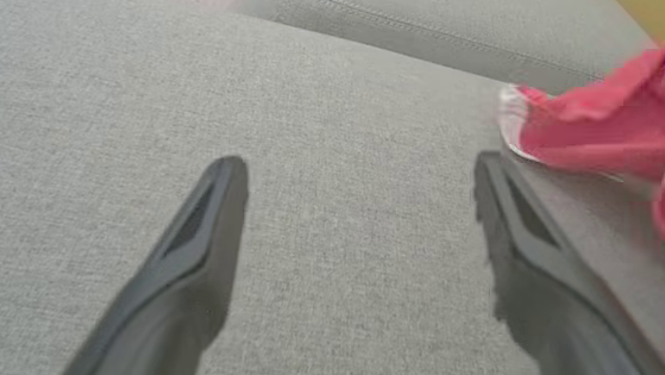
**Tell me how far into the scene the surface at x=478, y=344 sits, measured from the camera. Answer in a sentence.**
The surface at x=478, y=344 is at a depth of 24.3 centimeters.

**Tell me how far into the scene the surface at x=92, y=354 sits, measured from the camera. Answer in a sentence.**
The surface at x=92, y=354 is at a depth of 7.1 centimeters.

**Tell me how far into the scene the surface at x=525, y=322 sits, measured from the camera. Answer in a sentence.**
The surface at x=525, y=322 is at a depth of 8.4 centimeters.

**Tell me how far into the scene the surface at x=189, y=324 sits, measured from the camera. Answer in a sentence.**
The surface at x=189, y=324 is at a depth of 8.0 centimeters.

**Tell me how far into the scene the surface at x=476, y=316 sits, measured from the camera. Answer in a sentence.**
The surface at x=476, y=316 is at a depth of 25.4 centimeters.

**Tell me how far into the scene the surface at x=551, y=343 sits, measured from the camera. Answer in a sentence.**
The surface at x=551, y=343 is at a depth of 7.7 centimeters.

